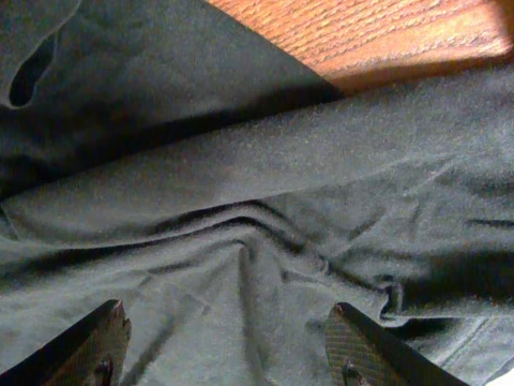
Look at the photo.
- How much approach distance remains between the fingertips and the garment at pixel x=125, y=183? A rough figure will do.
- Approx. 3 in
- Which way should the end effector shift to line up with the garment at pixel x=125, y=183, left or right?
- Left
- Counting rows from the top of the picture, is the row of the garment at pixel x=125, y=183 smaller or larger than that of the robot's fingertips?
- Smaller
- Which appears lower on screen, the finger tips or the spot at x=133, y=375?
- The spot at x=133, y=375
